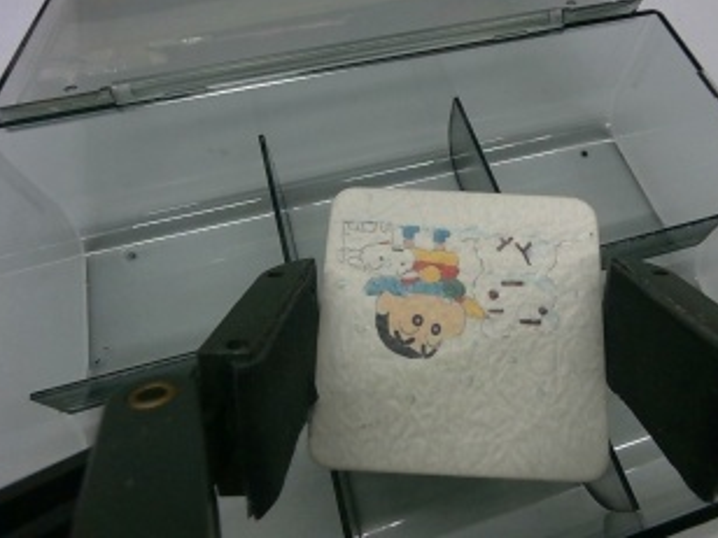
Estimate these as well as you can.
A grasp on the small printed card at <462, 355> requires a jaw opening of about 5.0 cm.
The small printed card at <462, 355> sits 9.0 cm from the camera.
